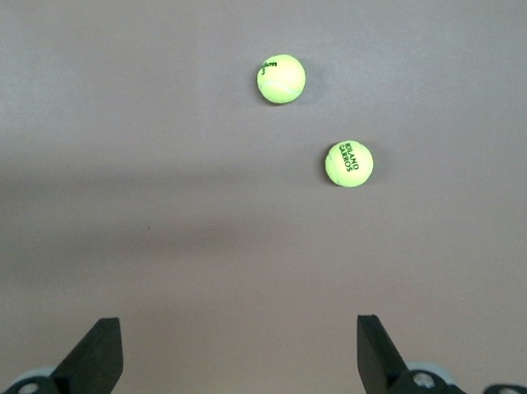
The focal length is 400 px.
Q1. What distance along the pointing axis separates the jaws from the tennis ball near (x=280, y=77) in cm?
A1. approx. 39.7 cm

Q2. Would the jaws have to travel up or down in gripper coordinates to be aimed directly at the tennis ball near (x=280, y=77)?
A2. up

